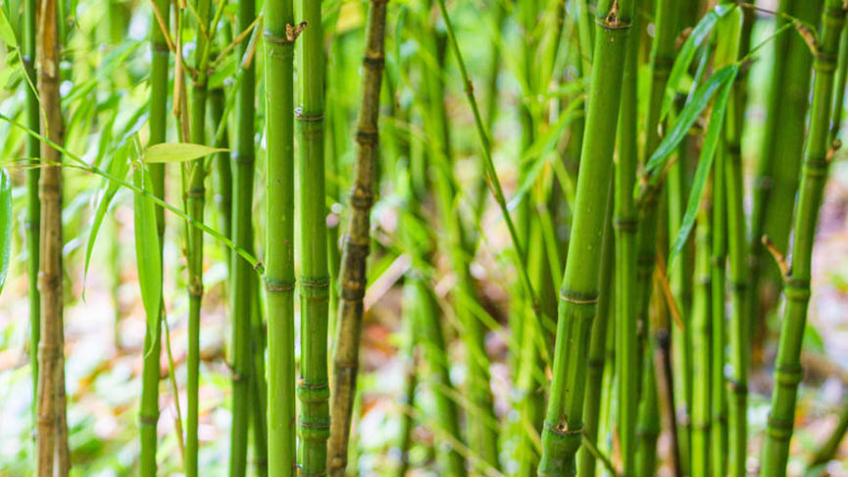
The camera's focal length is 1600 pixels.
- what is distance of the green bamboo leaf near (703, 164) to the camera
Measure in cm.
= 105.0
